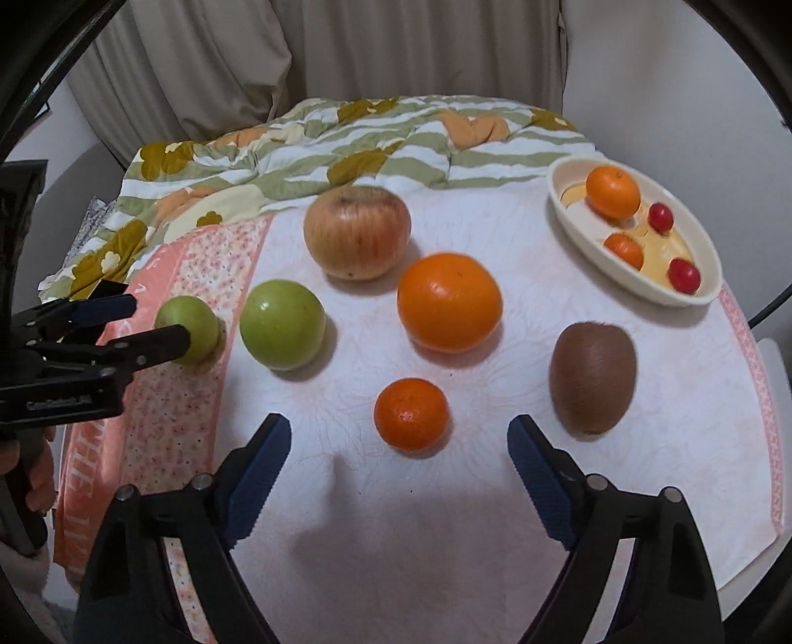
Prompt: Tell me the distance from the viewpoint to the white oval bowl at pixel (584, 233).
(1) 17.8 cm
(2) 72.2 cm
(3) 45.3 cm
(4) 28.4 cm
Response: (1) 17.8 cm

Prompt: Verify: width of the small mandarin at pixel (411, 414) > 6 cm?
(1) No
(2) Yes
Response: (1) No

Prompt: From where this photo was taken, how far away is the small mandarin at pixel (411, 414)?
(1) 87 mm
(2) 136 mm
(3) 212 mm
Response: (2) 136 mm

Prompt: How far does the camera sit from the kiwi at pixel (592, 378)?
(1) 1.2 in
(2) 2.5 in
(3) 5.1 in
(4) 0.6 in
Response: (3) 5.1 in

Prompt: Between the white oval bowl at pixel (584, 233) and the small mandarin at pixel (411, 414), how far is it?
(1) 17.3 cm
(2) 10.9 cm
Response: (1) 17.3 cm

